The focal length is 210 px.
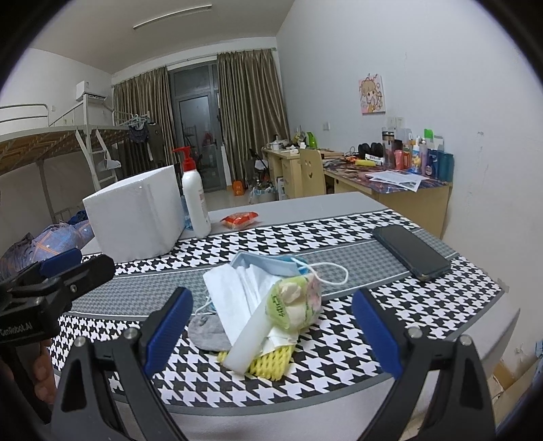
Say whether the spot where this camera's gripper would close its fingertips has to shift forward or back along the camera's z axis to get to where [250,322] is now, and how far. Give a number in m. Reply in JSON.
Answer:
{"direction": "forward", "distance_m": 0.059}

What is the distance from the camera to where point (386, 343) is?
67mm

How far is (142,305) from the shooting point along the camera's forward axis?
250mm

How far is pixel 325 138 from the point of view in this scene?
217.0cm

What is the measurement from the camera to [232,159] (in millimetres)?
3594

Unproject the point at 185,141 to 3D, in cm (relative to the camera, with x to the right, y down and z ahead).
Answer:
(-165.8, -170.8, 347.8)

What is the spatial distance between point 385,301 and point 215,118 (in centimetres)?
405.1

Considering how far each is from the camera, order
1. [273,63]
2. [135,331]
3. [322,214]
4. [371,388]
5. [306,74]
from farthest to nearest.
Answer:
[273,63]
[306,74]
[322,214]
[371,388]
[135,331]

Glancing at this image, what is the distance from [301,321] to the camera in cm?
17.2

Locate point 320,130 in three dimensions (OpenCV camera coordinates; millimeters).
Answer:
(580, -1207, 2249)

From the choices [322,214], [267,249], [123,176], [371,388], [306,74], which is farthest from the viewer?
[123,176]

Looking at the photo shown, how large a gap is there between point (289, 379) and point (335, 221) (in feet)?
1.156

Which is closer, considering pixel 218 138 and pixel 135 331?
pixel 135 331

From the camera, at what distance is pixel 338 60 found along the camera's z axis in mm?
1376

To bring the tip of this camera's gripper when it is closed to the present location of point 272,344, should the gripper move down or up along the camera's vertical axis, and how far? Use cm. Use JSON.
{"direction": "down", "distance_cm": 7.0}

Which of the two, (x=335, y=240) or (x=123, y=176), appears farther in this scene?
(x=123, y=176)

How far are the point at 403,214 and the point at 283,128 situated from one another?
10.891ft

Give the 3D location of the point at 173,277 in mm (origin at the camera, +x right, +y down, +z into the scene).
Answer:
(-162, 77, 311)

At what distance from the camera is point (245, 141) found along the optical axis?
11.484 feet

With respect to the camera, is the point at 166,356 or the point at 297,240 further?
the point at 297,240

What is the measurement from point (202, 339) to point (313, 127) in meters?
2.752

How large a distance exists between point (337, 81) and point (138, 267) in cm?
210.4

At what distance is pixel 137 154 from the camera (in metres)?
3.177

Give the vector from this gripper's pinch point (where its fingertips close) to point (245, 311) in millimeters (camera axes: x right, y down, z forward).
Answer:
(-28, 46, 73)

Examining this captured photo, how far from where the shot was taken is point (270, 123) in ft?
11.342

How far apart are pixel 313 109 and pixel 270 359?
8.923 feet

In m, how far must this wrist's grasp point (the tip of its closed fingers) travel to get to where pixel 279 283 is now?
0.048
